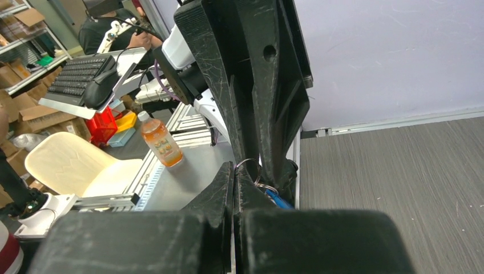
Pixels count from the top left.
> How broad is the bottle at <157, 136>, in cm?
Something like 7.4 cm.
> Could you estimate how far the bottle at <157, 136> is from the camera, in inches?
Approximately 30.2 in.
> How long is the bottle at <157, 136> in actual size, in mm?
205 mm end to end.
